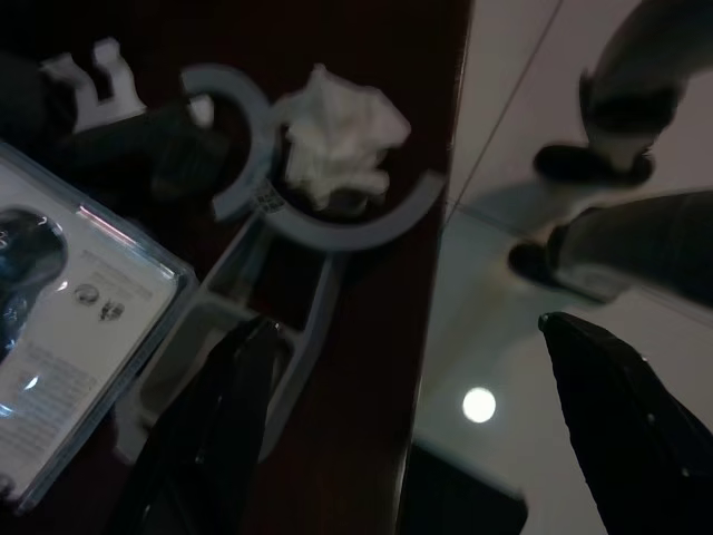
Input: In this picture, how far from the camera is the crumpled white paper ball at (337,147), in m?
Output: 0.152
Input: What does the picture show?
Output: A dim, blurry view of a dark tabletop holding a gray curved plastic piece, a crumpled white item and a clear package, with a person's legs on the pale floor beside it.
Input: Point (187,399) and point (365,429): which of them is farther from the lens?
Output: point (365,429)
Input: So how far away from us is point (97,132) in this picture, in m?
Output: 0.173
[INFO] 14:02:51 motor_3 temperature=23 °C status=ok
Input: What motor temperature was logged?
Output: 23 °C
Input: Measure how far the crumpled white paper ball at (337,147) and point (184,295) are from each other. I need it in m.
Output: 0.079
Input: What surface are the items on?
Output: They are on a dark tabletop.
